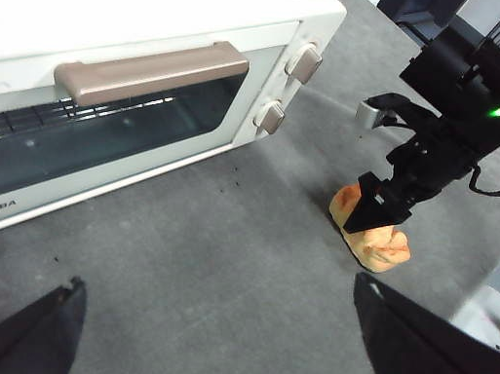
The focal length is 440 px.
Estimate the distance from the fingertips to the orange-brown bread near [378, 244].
0.395 m
